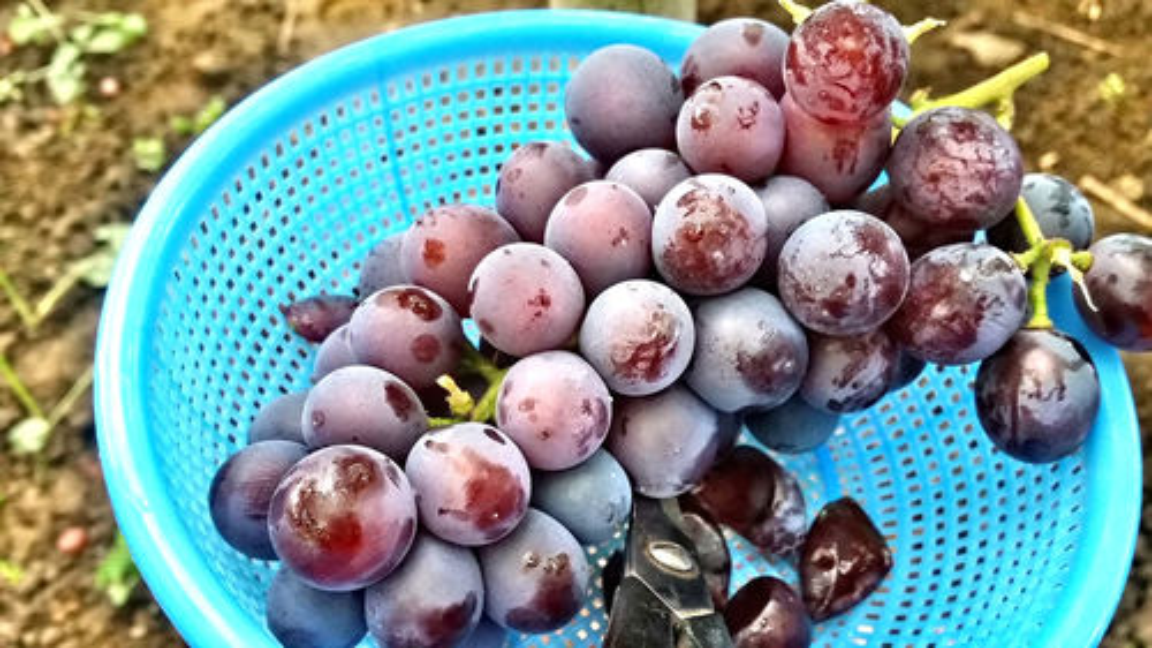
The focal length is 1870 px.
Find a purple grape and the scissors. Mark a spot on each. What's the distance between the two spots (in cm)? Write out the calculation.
Purple grape: at (342, 517), depth ≈ 30.0 cm
Scissors: at (662, 586), depth ≈ 33.9 cm
Offset in the image plane ≈ 5.6 cm
Depth offset = 33.9 − 30.0 = 3.9 cm
Straight-line distance = √(offset in the image plane² + depth offset²) = √(5.6² + 3.9²) = 6.8 cm
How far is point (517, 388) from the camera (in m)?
0.317
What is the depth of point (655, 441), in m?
0.331
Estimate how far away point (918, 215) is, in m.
0.339
